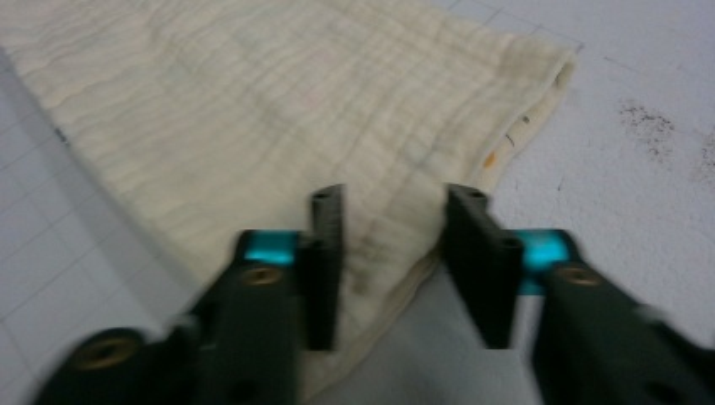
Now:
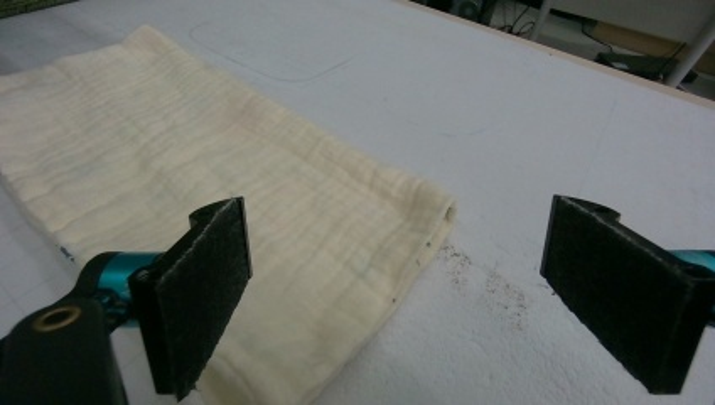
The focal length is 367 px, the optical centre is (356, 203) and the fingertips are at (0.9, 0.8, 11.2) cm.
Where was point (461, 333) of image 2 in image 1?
[673, 218]
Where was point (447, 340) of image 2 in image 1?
[653, 226]
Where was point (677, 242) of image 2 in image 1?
out of view
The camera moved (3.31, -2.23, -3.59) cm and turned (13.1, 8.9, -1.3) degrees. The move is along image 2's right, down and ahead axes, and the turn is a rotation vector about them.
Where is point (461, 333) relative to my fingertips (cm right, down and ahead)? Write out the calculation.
Same point in image 1: (673, 218)
Lens distortion: small
With the camera's turn undone = (673, 218) rotated by (-13.1, -8.9, 1.3) degrees = (592, 304)
Disparity in x = 592 - 461 = 131 px
Pixels from centre = 592 - 356 = 236 px
Depth = (focal length * move right - pixels from centre * move ahead) / disparity = (367 * 3.31 - 236 * (-3.59)) / 131 = (1214.77 - (-847.24)) / 131 = 2062.01 / 131 = 15.7 cm
Right of the camera = (x - centre x) * depth / focal length = (461 - 356) * 15.7 / 367 = 4.5 cm
Down from the camera = (y - centre y) * depth / focal length = (333 - 203) * 15.7 / 367 = 5.6 cm
From the fingertips = (right, down, depth) - fingertips = (4.5, 5.6, 15.7) - (0.9, 0.8, 11.2) = (3.6, 4.8, 4.5) cm
If I closed now, would that point be between the fingertips? no
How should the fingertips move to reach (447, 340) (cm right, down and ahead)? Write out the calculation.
Same point in image 1: (653, 226)
Lens distortion: small
With the camera's turn undone = (653, 226) rotated by (-13.1, -8.9, 1.3) degrees = (577, 312)
Disparity in x = 577 - 447 = 130 px
Pixels from centre = 577 - 356 = 221 px
Depth = (focal length * move right - pixels from centre * move ahead) / disparity = (367 * 3.31 - 221 * (-3.59)) / 130 = (1214.77 - (-793.39)) / 130 = 2008.16 / 130 = 15.4 cm
Right of the camera = (x - centre x) * depth / focal length = (447 - 356) * 15.4 / 367 = 3.8 cm
Down from the camera = (y - centre y) * depth / focal length = (340 - 203) * 15.4 / 367 = 5.7 cm
From the fingertips = (right, down, depth) - fingertips = (3.8, 5.7, 15.4) - (0.9, 0.8, 11.2) = (2.9, 4.9, 4.2) cm
If I closed now, would that point be between the fingertips? no
